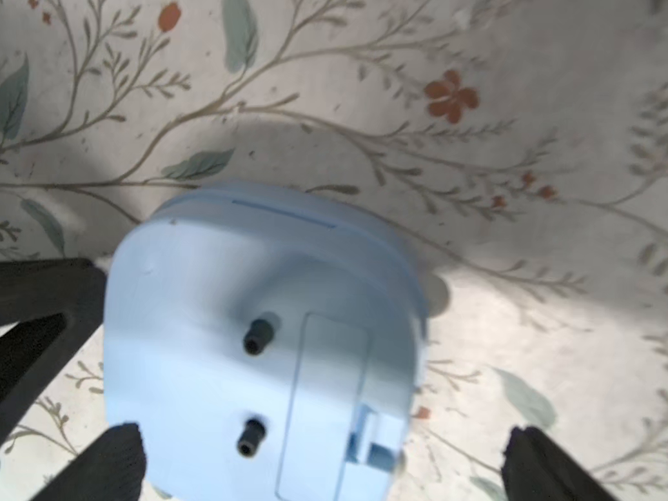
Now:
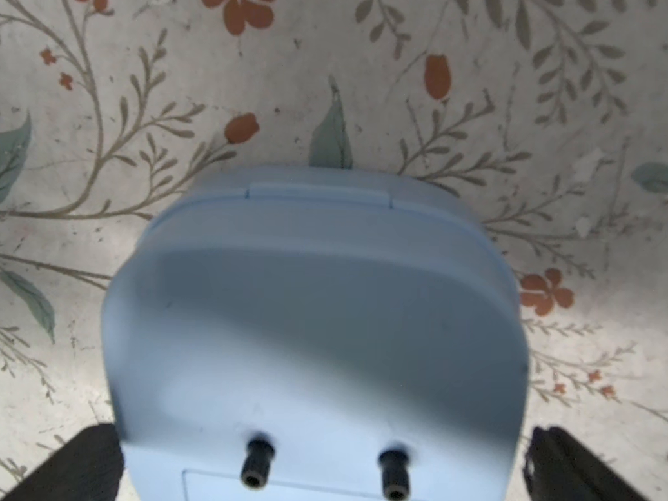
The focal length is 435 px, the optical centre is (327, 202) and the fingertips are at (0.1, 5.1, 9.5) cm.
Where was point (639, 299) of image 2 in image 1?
[541, 80]
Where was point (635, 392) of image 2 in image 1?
[576, 188]
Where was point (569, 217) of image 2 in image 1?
[446, 14]
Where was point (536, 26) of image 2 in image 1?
out of view
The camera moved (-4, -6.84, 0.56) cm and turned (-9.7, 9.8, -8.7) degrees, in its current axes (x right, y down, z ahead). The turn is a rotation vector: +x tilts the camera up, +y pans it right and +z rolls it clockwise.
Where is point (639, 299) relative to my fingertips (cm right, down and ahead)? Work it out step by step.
Match in image 1: (541, 80)
Lens distortion: small
Corrected for the turn = (541, 80) rotated by (9.7, -9.8, 8.7) degrees = (485, 37)
Parallax in y = 37 - 299 = -262 px
Pixels from centre = 37 - 202 = -165 px
Depth = (focal length × move down - pixels from centre × move ahead) / parallax = (435 × (-6.84) - (-165) × 0.56) / (-262) = (-2975.4 - (-92.4)) / (-262) = -2883 / (-262) = 11.0 cm
Right of the camera ≈ 7.9 cm
Down from the camera ≈ 2.3 cm
From the fingertips = (right, down, depth) - fingertips = (7.9, 2.3, 11.0) - (0.1, 5.1, 9.5) = (7.8, -2.8, 1.5) cm
Is that point where the fingertips would close? no
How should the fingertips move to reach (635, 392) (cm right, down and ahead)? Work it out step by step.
Match in image 1: (576, 188)
Lens distortion: small
Corrected for the turn = (576, 188) rotated by (9.7, -9.8, 8.7) degrees = (492, 148)
Parallax in y = 148 - 392 = -244 px
Pixels from centre = 148 - 202 = -54 px
Depth = (focal length × move down - pixels from centre × move ahead) / parallax = (435 × (-6.84) - (-54) × 0.56) / (-244) = (-2975.4 - (-30.24)) / (-244) = -2945.16 / (-244) = 12.1 cm
Right of the camera ≈ 8.6 cm
Down from the camera ≈ 5.0 cm
From the fingertips = (right, down, depth) - fingertips = (8.6, 5.0, 12.1) - (0.1, 5.1, 9.5) = (8.5, -0.1, 2.6) cm
Is that point where the fingertips would close? no
